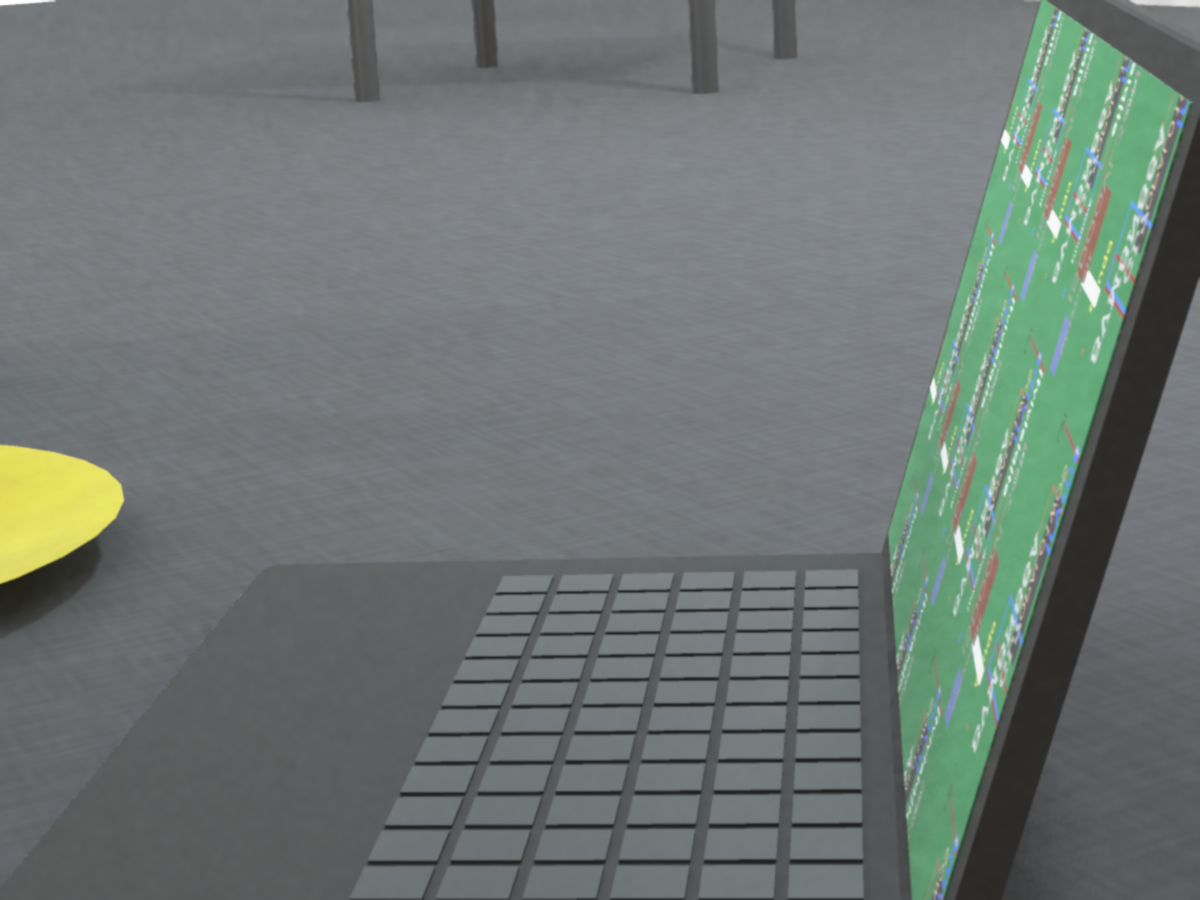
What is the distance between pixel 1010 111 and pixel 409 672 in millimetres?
241

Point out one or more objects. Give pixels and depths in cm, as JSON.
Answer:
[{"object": "laptop", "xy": [721, 660], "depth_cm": 61.3}]

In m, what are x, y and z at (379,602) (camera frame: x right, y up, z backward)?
(-0.068, -0.047, -0.681)

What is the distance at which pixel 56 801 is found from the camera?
574 mm

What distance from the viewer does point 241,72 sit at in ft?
9.452

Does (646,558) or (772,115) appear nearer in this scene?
(646,558)

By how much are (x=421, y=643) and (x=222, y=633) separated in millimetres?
64

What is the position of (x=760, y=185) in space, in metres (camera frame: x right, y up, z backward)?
(0.117, 0.192, -1.605)

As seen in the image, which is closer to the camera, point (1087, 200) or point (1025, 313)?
point (1087, 200)

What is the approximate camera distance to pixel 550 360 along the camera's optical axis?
106.4cm

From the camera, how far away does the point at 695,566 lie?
69.8cm

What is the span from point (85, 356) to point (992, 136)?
917 millimetres

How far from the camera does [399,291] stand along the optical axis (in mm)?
1267

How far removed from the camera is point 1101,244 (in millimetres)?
422

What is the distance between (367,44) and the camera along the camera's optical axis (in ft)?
7.801

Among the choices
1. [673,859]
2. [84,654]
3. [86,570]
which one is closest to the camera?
[673,859]

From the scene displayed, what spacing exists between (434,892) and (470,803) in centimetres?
4.7

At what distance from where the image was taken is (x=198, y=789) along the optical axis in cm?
54.6
